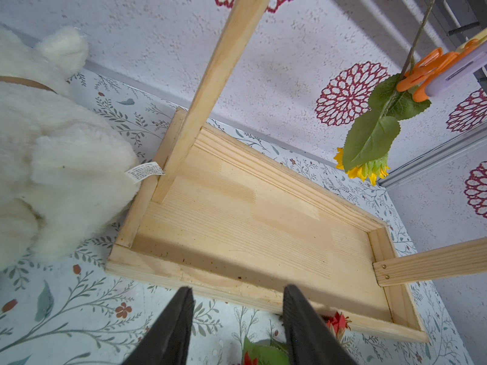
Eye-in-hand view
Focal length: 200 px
According to the wrist camera, the white plush toy at (28, 158) sits relative to the claw's center line at 3.8 centimeters up.
In the gripper's forward direction, the gap from the tips to the white plush toy at (28, 158) measures 6.9 centimeters.
Horizontally, the white plush toy at (28, 158) is offset from the gripper to the left.
